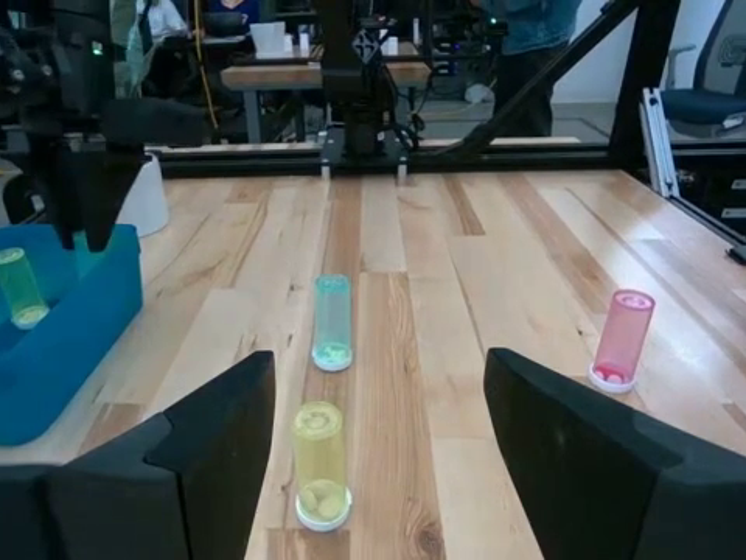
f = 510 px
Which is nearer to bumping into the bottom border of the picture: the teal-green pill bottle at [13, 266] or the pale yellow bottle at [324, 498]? the pale yellow bottle
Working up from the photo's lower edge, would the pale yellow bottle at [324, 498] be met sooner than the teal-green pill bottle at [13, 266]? yes
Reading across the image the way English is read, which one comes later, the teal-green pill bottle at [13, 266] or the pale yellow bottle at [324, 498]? the pale yellow bottle
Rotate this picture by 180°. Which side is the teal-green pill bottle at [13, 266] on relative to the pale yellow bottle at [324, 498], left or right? right
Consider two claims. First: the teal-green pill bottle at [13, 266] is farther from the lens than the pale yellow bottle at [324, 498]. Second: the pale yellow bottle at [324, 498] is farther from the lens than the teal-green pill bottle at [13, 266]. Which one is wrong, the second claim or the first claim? the second claim
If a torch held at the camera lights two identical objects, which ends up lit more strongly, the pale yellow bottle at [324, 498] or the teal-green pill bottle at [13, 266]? the pale yellow bottle
